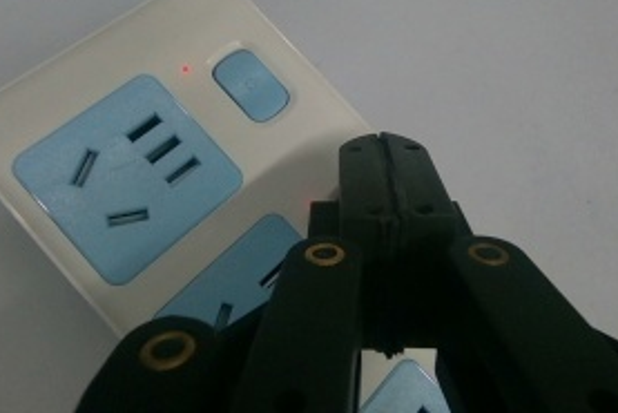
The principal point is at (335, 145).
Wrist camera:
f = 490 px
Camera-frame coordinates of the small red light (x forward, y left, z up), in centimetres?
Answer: [11.0, 3.4, 1.8]
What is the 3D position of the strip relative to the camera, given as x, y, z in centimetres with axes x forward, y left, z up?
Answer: [10.3, 5.2, 0.9]
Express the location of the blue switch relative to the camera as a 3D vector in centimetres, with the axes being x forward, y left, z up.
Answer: [11.3, 1.9, 1.4]
